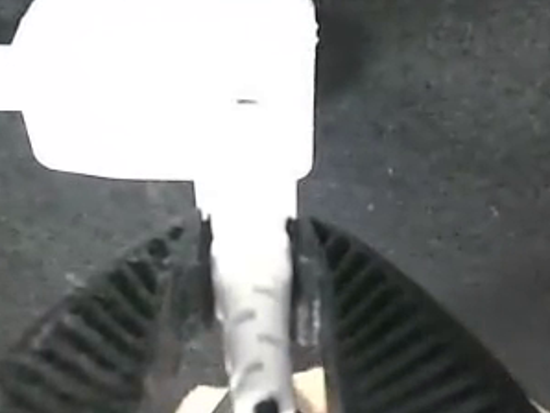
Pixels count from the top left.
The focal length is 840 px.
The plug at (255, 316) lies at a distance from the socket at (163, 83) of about 0.041 m.
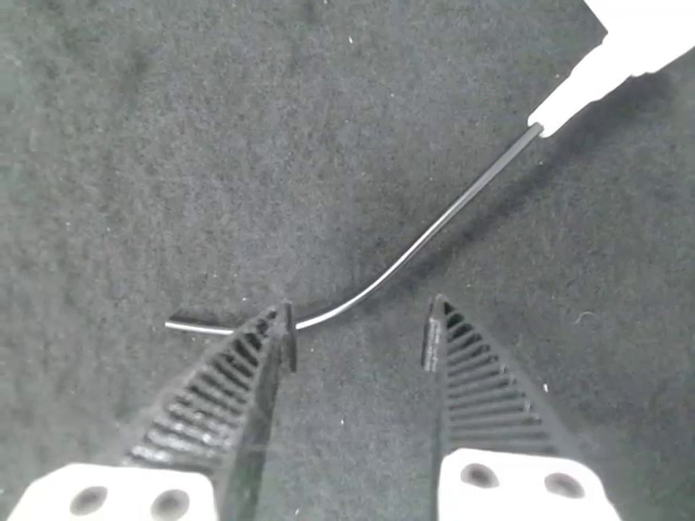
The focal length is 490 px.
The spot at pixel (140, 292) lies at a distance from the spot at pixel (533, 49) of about 0.141 m.
